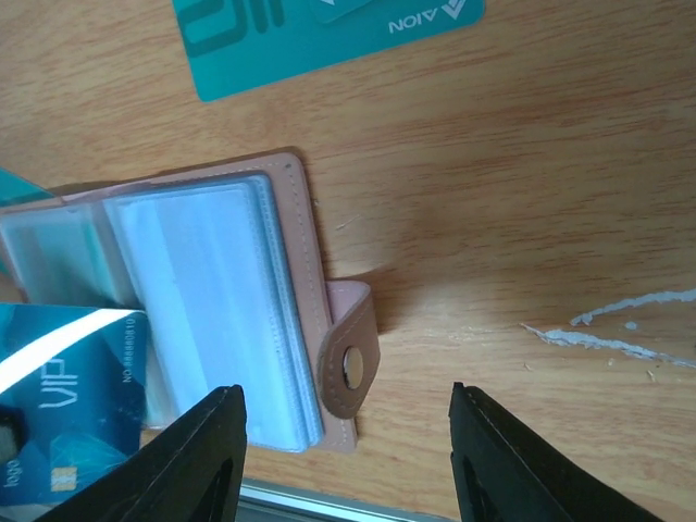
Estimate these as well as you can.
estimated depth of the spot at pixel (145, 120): 143 millimetres
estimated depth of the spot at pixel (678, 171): 93 millimetres
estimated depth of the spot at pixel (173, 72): 133 millimetres
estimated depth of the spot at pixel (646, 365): 108 millimetres
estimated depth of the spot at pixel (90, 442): 168 millimetres
